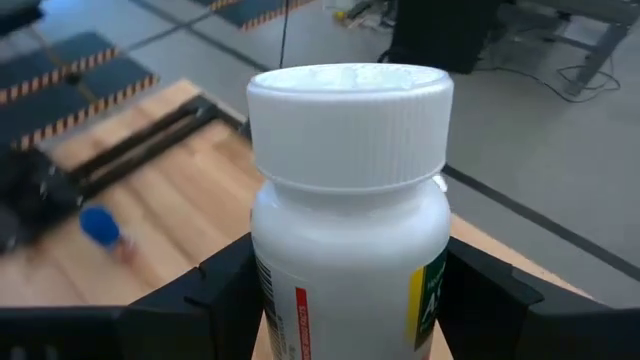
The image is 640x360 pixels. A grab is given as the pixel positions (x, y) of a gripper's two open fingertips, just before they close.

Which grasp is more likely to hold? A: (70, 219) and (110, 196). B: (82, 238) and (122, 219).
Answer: B

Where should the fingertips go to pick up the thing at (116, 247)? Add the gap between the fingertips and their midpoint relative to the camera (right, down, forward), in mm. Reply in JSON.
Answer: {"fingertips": [[83, 244], [122, 216]], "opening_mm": 62, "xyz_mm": [-315, 69, 474]}

